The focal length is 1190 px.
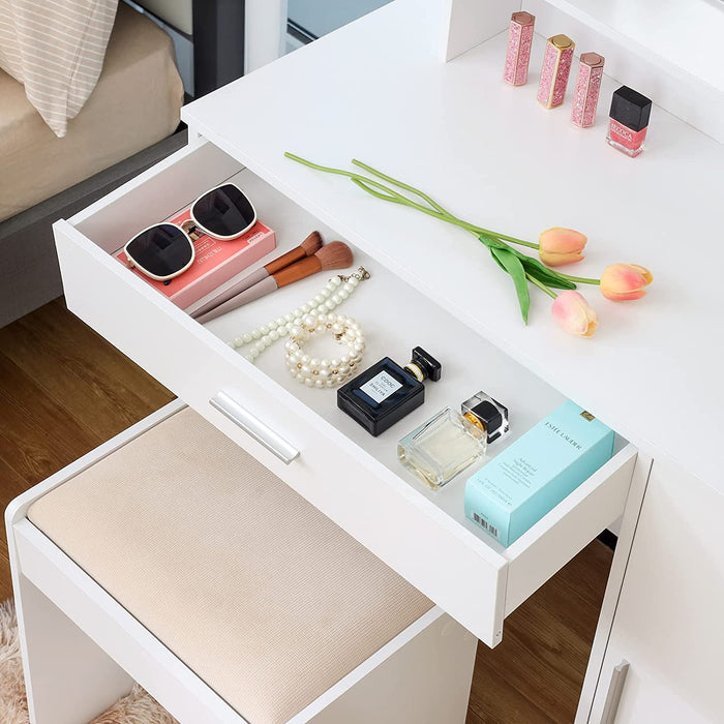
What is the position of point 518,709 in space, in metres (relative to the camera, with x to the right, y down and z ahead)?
(0.23, 0.50, 1.72)

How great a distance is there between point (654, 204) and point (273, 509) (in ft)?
1.76

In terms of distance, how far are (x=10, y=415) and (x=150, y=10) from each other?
72 cm

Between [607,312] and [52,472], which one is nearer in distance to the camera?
[607,312]

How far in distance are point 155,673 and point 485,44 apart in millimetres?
817

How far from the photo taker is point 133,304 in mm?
1237

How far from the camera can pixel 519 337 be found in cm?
112

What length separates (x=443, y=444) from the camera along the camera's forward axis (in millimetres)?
1146

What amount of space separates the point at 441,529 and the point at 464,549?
0.09 ft

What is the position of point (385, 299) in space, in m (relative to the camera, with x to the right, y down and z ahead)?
(0.03, -0.07, 1.32)

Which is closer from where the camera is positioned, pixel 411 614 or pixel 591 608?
pixel 411 614

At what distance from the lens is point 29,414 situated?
2.03m

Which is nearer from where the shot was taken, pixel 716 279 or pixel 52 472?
pixel 716 279

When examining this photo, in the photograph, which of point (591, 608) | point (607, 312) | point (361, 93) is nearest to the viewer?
point (607, 312)

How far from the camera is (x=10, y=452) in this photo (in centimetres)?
197

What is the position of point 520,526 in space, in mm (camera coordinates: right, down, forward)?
(141, 147, 1059)

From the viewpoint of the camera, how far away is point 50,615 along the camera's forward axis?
1.47m

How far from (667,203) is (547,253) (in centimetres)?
18

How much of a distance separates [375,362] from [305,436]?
0.16 m

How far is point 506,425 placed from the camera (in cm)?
116

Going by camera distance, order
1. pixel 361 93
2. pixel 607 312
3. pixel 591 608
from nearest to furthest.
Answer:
pixel 607 312, pixel 361 93, pixel 591 608

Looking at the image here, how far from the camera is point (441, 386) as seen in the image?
4.02 feet

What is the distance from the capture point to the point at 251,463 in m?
1.39
